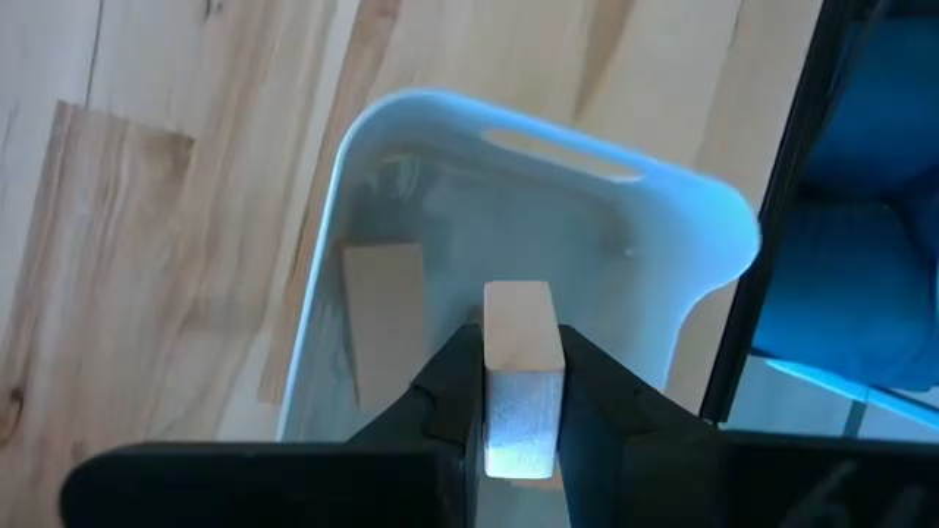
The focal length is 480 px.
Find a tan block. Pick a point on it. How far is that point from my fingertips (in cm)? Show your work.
Where the fingertips would meet: at (516, 351), depth ≈ 11.0 cm
Tan block: at (521, 345), depth ≈ 9.0 cm
Ahead = object depth - fingertip depth = 9.0 - 11.0 = -2.0 cm
Right of the fingertips ≈ -0.1 cm
Down from the fingertips ≈ -0.4 cm
Straight-line distance = sqrt(ahead^2 + right^2 + down^2) = sqrt((-2.0)^2 + (-0.1)^2 + (-0.4)^2) = 2.0 cm
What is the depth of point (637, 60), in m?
0.234
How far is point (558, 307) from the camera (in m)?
0.229
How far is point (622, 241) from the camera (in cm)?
21.7
